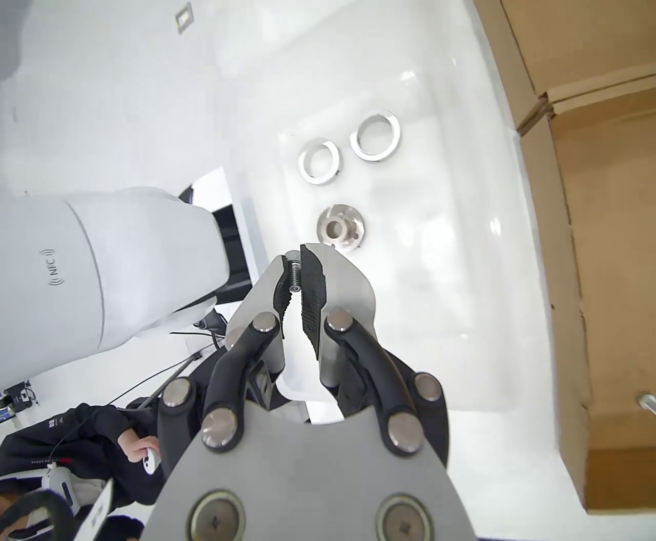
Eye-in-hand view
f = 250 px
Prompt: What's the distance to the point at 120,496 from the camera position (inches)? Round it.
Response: The depth of the point at 120,496 is 31 in.

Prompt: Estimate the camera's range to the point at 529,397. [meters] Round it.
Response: From where the picture was taken, the point at 529,397 is about 0.23 m away.

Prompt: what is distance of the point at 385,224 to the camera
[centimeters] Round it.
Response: The z-distance from the camera to the point at 385,224 is 26 cm.

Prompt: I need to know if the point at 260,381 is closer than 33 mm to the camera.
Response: No

